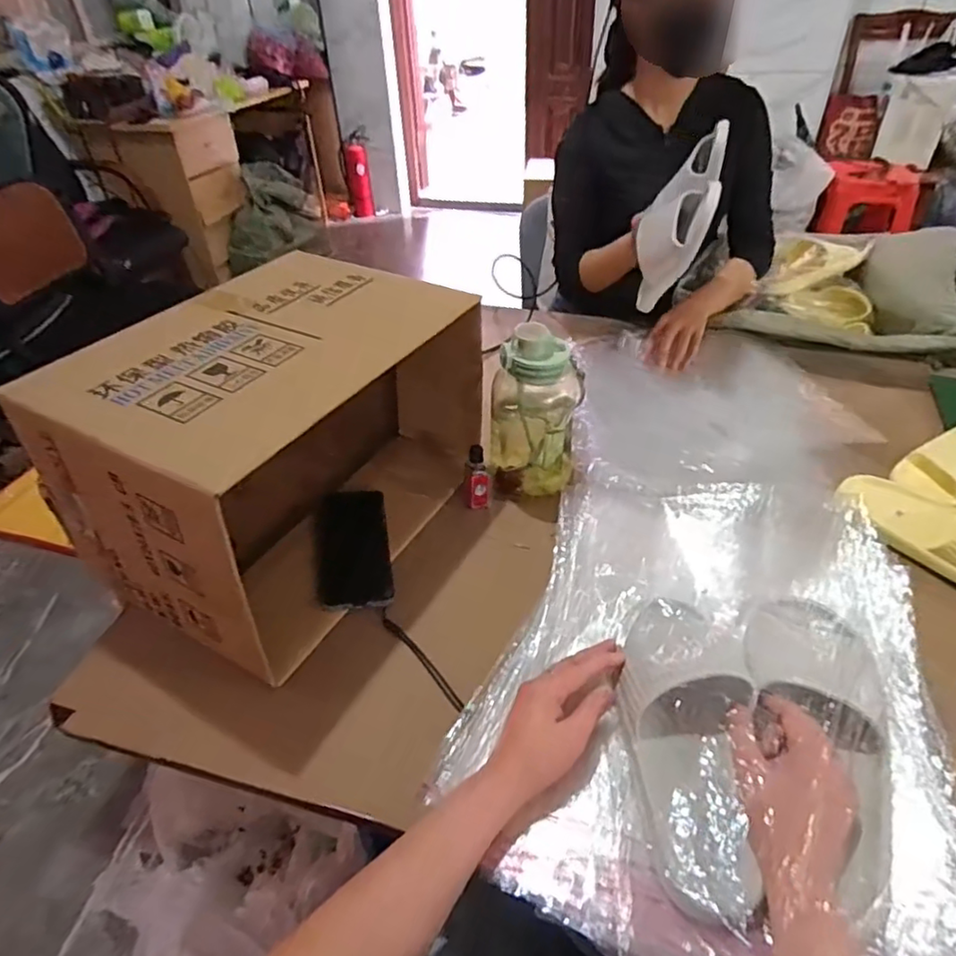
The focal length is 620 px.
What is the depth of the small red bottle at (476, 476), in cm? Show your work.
Opposite edges: (475, 444), (479, 509)
Actual size across the line of sight ≈ 8.2 cm
Apparent size = √((479 - 475)² + (509 - 444)²) = 65 px
Depth = focal length × actual size / apparent size = 620 × 8.2 / 65 = 78.2 cm
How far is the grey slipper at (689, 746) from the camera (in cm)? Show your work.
Opposite edges: (683, 603), (695, 919)
Actual size across the line of sight ≈ 25.2 cm
Apparent size = √((695 - 683)² + (919 - 603)²) = 316 px
Depth = focal length × actual size / apparent size = 620 × 25.2 / 316 = 49.4 cm
